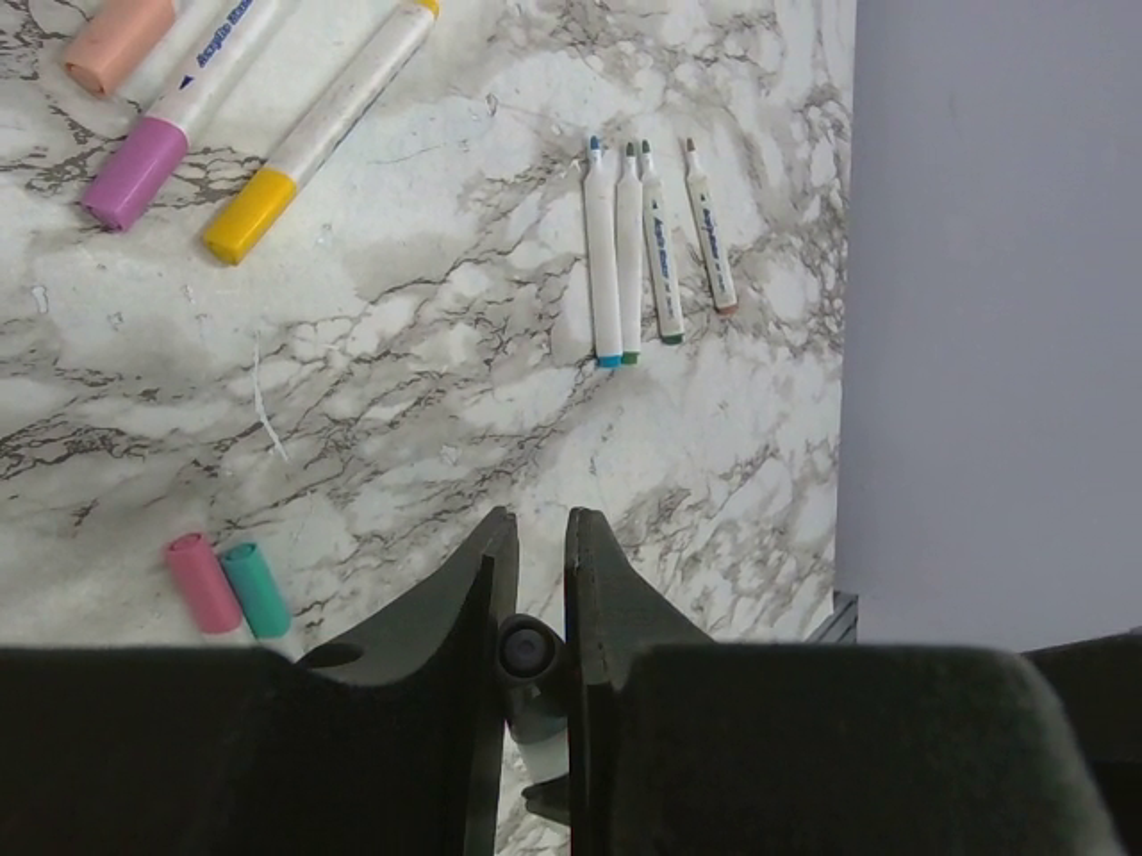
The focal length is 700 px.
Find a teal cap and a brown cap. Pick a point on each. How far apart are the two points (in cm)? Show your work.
Teal cap: at (243, 562), depth ≈ 21.7 cm
Brown cap: at (129, 27), depth ≈ 17.5 cm
Offset across the image ≈ 14.3 cm
Depth offset = 21.7 - 17.5 = 4.2 cm
Distance = √(offset across the image² + depth offset²) = √(14.3² + 4.2²) = 14.9 cm
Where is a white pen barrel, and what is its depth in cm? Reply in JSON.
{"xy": [402, 34], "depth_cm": 23.7}
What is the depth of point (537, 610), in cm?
34.4
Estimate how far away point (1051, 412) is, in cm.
60.3
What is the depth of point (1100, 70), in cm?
53.9
